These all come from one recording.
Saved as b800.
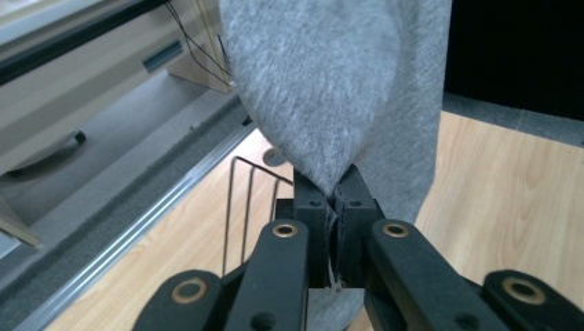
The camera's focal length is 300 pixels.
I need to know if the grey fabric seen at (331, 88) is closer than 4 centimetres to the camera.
Nope.

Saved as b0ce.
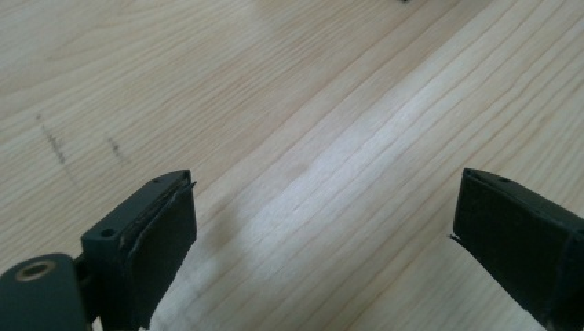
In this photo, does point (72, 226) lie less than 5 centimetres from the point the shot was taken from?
Nope.

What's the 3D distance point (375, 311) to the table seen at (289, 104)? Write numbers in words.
Nine centimetres.

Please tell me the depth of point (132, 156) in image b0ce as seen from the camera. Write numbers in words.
Thirteen centimetres.

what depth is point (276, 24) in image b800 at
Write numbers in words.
Eight centimetres.

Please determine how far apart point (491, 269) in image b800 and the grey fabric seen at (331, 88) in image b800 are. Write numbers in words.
Thirty-nine centimetres.

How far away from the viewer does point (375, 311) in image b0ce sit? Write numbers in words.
Eleven centimetres.

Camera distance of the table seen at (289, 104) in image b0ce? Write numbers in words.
Thirteen centimetres.

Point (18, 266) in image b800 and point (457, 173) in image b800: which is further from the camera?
Point (18, 266) in image b800.

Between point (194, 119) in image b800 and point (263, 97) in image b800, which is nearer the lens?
Point (263, 97) in image b800.

